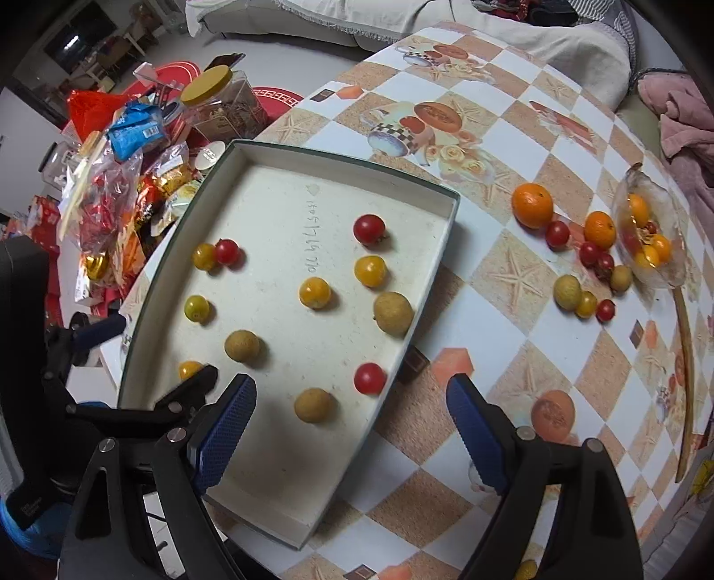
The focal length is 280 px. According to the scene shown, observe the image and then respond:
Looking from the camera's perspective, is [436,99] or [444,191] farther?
[436,99]

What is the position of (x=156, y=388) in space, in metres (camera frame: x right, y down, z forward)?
(-0.190, 0.082, 0.211)

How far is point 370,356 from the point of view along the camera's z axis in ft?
0.629

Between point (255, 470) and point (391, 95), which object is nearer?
point (255, 470)

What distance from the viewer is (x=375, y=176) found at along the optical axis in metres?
0.196

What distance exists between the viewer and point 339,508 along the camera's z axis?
177 millimetres

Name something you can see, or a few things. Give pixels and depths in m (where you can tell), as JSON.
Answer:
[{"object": "checkered table", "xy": [513, 277], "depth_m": 0.189}, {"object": "clear plastic container", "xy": [665, 272]}]

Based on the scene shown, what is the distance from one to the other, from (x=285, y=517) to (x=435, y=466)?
0.131 meters

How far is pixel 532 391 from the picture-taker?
0.172 meters

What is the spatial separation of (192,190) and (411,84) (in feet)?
1.242

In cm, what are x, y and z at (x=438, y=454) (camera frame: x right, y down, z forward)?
(6.6, 11.2, 17.6)

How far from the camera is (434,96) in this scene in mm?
229

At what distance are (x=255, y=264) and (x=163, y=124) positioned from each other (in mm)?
545

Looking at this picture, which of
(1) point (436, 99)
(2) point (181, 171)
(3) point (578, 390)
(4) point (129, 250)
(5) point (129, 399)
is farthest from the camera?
(2) point (181, 171)

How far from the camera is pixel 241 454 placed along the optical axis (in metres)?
0.190

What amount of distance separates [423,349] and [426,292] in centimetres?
4.6

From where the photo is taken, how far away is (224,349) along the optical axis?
0.675 ft

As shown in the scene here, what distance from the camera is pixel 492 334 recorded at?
185 mm
